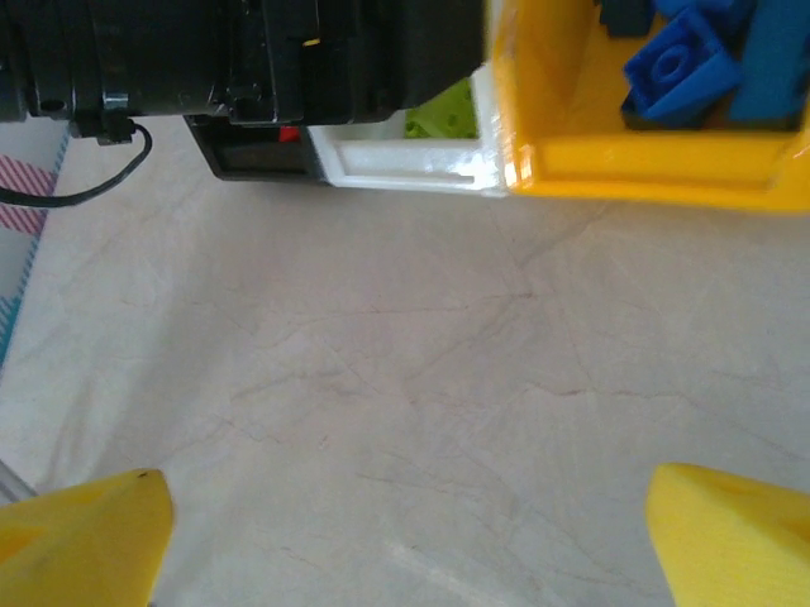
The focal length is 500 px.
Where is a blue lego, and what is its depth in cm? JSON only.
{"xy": [685, 70], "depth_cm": 19.3}
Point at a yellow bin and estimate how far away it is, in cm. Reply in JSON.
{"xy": [570, 146], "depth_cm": 21.3}
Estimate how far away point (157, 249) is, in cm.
46.2
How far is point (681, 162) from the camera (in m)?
0.196
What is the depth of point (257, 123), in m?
0.160
